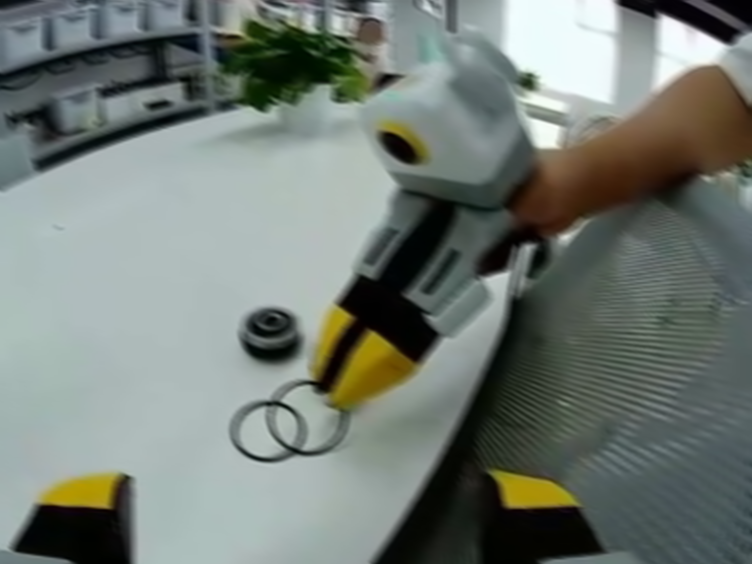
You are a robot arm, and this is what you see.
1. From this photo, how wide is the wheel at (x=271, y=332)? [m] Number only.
0.04
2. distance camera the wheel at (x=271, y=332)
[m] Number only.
0.27
